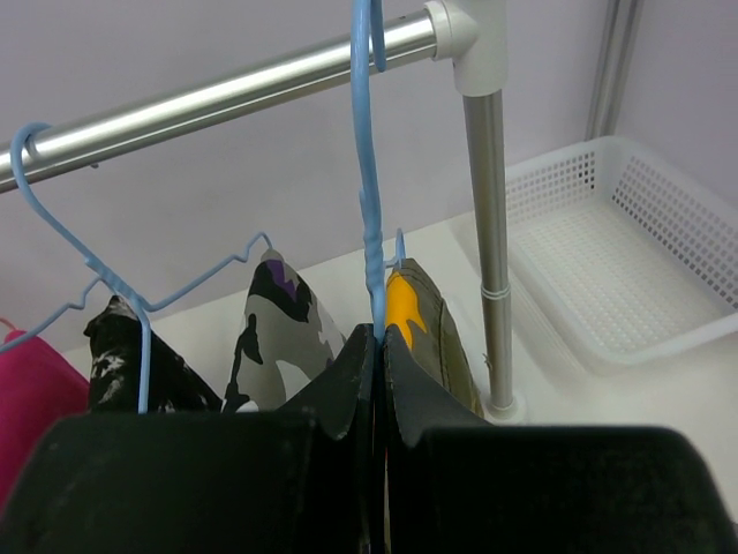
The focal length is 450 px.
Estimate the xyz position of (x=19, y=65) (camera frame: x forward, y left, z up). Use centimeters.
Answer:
(47.1, 37.6, 22.4)

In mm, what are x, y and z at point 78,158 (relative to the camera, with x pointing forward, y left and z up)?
(201, 134, 54)

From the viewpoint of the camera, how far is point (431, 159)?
2.282ft

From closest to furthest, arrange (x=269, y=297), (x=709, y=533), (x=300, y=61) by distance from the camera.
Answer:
(x=709, y=533) → (x=300, y=61) → (x=269, y=297)

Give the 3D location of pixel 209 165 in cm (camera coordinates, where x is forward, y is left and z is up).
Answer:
(60.4, 22.3, 15.1)

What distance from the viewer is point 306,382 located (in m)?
0.388

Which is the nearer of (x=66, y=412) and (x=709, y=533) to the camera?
(x=709, y=533)

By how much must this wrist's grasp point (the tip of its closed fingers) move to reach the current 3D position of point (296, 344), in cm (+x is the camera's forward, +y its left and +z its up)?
(25.1, 7.0, -4.0)

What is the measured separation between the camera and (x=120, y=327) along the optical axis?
41.7 centimetres

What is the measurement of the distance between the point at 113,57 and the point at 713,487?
610mm

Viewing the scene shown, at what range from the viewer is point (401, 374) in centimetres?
9.9

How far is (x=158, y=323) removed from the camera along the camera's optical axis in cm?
76.4

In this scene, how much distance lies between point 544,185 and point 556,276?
0.150m

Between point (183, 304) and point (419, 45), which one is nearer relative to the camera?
point (419, 45)

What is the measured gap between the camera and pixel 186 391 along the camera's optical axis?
0.446 metres

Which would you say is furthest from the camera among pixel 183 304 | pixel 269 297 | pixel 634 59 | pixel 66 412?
pixel 183 304

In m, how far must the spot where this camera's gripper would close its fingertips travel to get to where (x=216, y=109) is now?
0.128

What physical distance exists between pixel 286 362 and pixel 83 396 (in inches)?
10.78

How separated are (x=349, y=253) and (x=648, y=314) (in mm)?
457

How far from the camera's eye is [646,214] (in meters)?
0.664

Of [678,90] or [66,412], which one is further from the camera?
[678,90]

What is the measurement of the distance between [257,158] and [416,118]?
0.231 meters

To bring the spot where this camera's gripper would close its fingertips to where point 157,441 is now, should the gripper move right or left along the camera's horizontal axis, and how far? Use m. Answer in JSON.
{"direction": "left", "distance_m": 0.017}

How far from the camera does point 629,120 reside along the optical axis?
2.221ft

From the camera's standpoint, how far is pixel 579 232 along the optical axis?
27.66 inches

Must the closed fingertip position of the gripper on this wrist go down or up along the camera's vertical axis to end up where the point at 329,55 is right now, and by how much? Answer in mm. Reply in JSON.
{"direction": "up", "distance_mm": 116}

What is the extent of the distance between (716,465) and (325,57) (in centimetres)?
55.0
